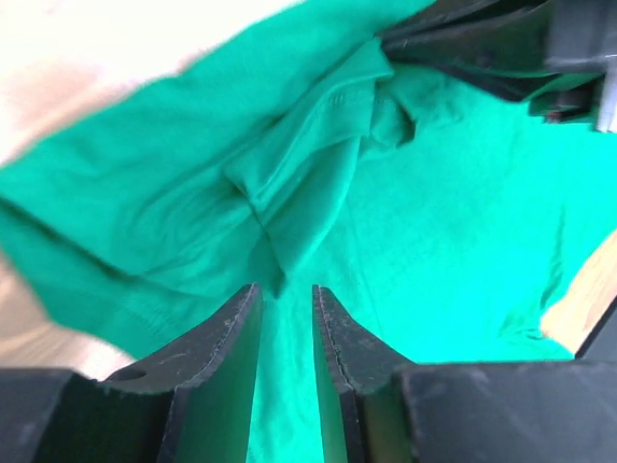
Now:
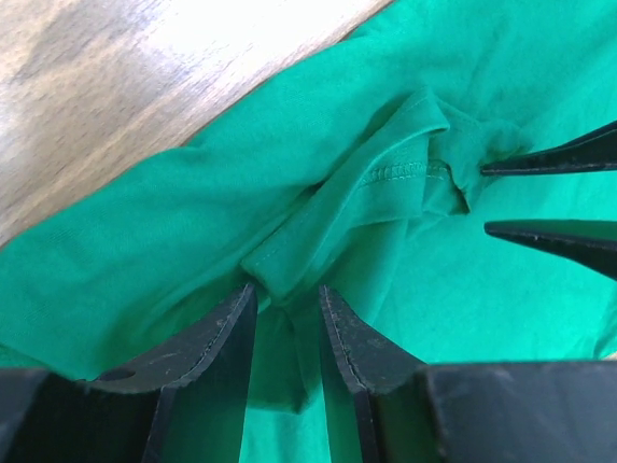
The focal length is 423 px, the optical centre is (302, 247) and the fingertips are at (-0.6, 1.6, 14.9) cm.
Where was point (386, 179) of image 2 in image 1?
[341, 104]
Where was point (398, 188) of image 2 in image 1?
[351, 110]
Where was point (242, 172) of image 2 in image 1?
[222, 99]
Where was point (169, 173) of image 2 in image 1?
[163, 95]
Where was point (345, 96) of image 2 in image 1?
[305, 44]
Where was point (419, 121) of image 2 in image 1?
[367, 67]
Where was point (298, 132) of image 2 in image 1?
[267, 70]
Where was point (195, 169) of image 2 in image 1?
[184, 92]
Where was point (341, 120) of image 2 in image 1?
[302, 62]
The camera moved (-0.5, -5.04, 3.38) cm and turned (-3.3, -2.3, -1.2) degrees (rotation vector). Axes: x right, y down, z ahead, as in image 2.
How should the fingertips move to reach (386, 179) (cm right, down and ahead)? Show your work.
In image 1: (341, 104)
Lens distortion: small
Without the rotation = (341, 104) rotated by (3.3, 2.3, 1.2) degrees = (363, 77)
Disparity in y = 77 − 179 = -102 px
Pixels from centre = 77 − 247 = -170 px
Depth = (focal length × move down − pixels from centre × move ahead) / disparity = (423 × (-5.04) − (-170) × 3.38) / (-102) = (-2131.92 − (-574.6)) / (-102) = -1557.32 / (-102) = 15.3 cm
Right of the camera = (x − centre x) × depth / focal length = (386 − 302) × 15.3 / 423 = 3.0 cm
Down from the camera = (y − centre y) × depth / focal length = (179 − 247) × 15.3 / 423 = -2.5 cm
From the fingertips = (right, down, depth) − fingertips = (3.0, -2.5, 15.3) − (-0.6, 1.6, 14.9) = (3.6, -4.1, 0.4) cm
Is that point where the fingertips would close? no
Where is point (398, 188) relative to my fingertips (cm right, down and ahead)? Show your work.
In image 1: (351, 110)
Lens distortion: small
Without the rotation = (351, 110) rotated by (3.3, 2.3, 1.2) degrees = (373, 83)
Disparity in y = 83 − 188 = -105 px
Pixels from centre = 83 − 247 = -164 px
Depth = (focal length × move down − pixels from centre × move ahead) / disparity = (423 × (-5.04) − (-164) × 3.38) / (-105) = (-2131.92 − (-554.32)) / (-105) = -1577.6 / (-105) = 15.0 cm
Right of the camera = (x − centre x) × depth / focal length = (398 − 302) × 15.0 / 423 = 3.4 cm
Down from the camera = (y − centre y) × depth / focal length = (188 − 247) × 15.0 / 423 = -2.1 cm
From the fingertips = (right, down, depth) − fingertips = (3.4, -2.1, 15.0) − (-0.6, 1.6, 14.9) = (4.0, -3.7, 0.1) cm
Is that point where the fingertips would close? no
